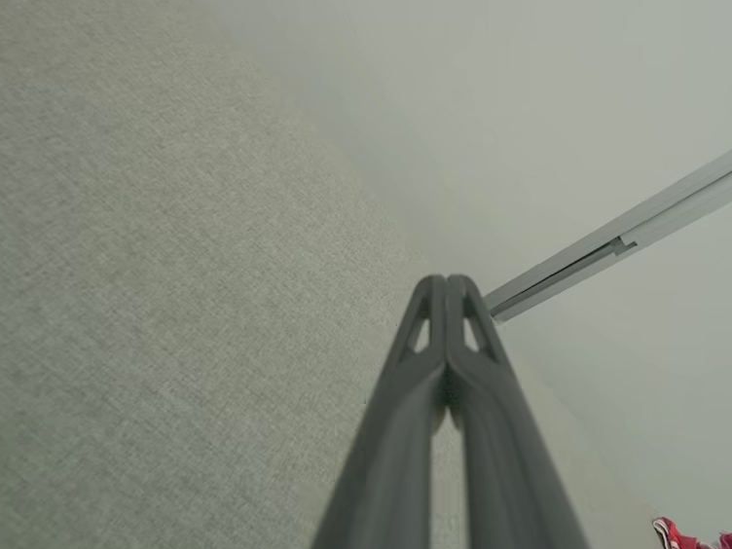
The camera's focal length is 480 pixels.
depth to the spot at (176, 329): 8.5 in.
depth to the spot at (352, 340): 11.2 in.
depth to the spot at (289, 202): 12.5 in.
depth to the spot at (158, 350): 8.1 in.
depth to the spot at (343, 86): 27.6 in.
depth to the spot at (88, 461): 6.8 in.
